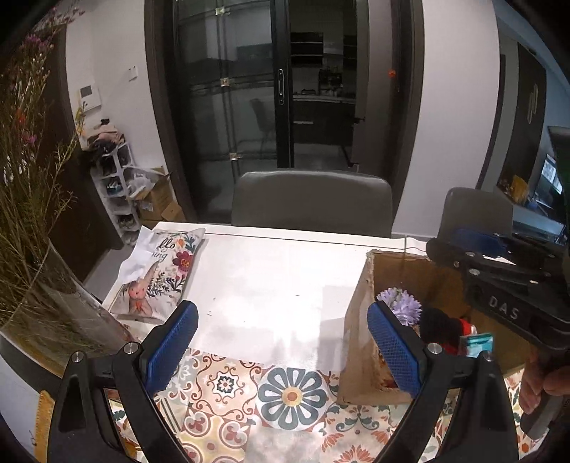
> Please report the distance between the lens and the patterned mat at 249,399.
Around 23.8 centimeters.
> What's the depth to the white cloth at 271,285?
Around 38.3 centimeters.
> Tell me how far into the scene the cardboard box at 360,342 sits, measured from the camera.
Around 19.1 centimeters.
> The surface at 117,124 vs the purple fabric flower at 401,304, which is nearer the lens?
The purple fabric flower at 401,304.
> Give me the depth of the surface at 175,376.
Around 25.3 centimeters.
